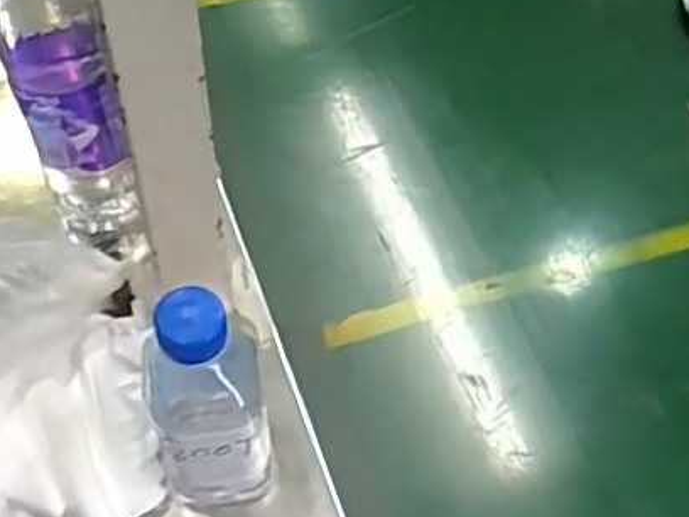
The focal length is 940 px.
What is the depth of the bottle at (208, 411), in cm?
48.4
